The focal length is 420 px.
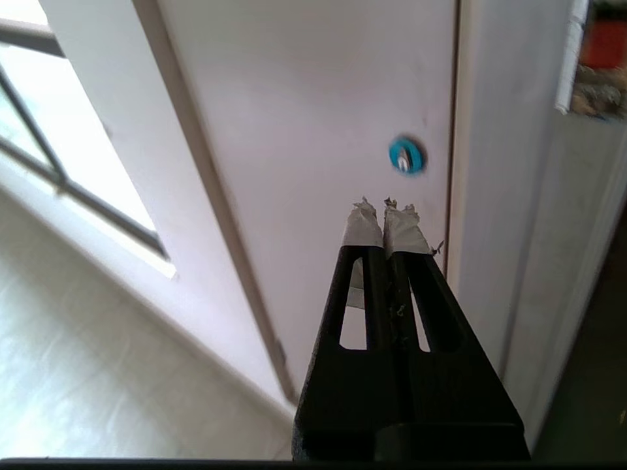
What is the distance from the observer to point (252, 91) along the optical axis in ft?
2.001

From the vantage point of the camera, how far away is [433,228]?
1.746 ft

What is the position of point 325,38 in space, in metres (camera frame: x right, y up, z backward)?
(0.014, 0.223, -0.476)

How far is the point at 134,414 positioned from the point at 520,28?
1.844 meters

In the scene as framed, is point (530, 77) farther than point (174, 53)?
No

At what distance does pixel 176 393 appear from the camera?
5.660 ft

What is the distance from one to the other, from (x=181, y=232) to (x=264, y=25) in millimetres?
651

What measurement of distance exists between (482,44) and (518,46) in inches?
1.20

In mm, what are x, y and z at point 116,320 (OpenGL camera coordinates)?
(-944, -413, -2088)

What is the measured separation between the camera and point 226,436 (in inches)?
60.93

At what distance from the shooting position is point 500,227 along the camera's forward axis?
1.461 ft

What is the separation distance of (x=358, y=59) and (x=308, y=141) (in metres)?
0.157

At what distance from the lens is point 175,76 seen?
71.3 centimetres

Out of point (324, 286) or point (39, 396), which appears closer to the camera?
point (324, 286)

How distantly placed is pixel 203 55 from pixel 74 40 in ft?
1.236

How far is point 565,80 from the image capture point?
32.4cm

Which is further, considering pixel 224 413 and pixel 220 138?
pixel 224 413

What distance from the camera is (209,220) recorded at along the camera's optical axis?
92.2cm

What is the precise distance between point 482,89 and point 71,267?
2589mm

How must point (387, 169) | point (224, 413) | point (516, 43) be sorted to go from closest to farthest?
1. point (516, 43)
2. point (387, 169)
3. point (224, 413)

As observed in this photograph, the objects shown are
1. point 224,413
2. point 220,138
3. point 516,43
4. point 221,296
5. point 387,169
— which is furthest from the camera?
point 224,413

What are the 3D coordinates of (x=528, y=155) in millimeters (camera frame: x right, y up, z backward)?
(201, 75, -379)

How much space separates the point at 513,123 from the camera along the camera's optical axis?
36.9cm
